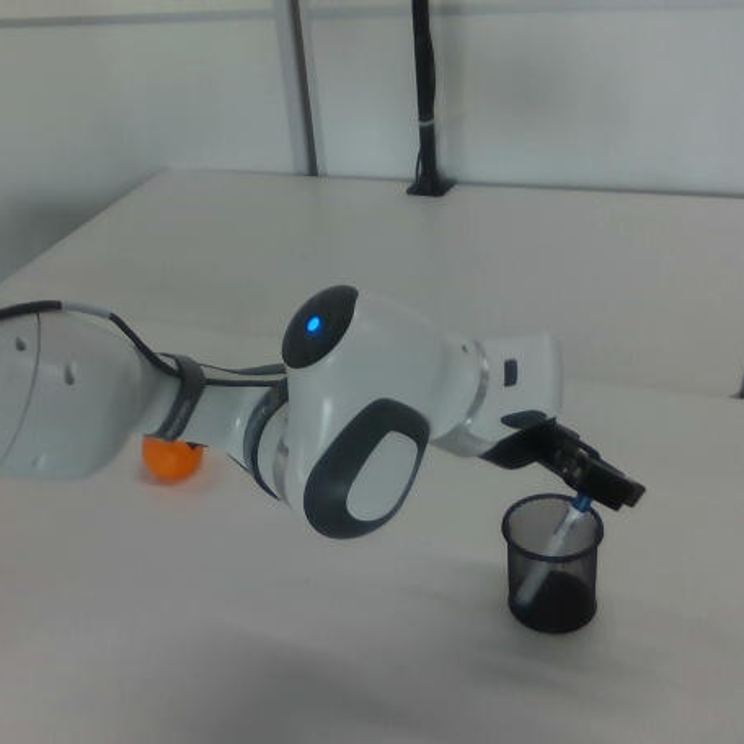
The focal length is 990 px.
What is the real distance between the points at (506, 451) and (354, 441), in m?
0.158
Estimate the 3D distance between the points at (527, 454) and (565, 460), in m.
0.033
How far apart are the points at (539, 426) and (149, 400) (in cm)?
30.8
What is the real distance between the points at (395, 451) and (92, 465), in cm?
21.6
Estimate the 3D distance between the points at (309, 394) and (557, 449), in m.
0.234
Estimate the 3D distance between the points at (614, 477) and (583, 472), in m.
0.030
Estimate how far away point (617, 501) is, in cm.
80.4
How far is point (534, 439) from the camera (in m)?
0.787
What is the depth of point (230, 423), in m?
0.781
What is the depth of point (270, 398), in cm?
77.2
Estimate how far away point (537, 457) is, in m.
0.799
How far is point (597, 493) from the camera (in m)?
0.794
